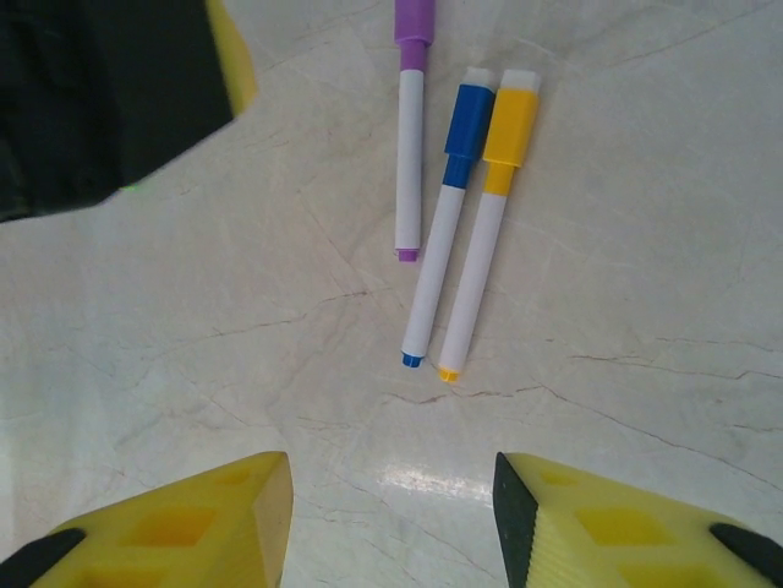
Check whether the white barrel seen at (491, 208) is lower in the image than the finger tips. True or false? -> False.
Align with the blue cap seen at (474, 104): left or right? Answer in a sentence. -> In this image, the blue cap seen at (474, 104) sits on the gripper's right.
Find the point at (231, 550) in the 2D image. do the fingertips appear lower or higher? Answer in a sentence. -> In the 2D image, the fingertips appear higher than the point at (231, 550).
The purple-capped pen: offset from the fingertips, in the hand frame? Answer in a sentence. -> Relative to the gripper's fingertips, the purple-capped pen is positioned 8mm to the right, 85mm up and 135mm forward.
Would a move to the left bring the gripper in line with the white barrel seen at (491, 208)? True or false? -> False.
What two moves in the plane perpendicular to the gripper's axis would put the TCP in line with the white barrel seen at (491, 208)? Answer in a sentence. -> The alignment correction needed for the white barrel seen at (491, 208) in the gripper's own frame is 35mm to the right and 25mm up.
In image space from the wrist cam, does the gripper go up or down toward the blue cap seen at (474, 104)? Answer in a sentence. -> To face the blue cap seen at (474, 104) head-on, the arm should shift in its camera frame up.
